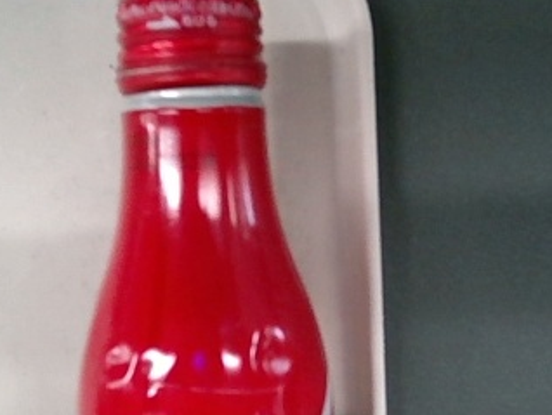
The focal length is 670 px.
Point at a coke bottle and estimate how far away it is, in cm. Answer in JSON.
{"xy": [205, 353], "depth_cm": 11.4}
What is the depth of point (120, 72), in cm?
12.0
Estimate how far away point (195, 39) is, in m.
0.114
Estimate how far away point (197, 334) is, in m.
0.114
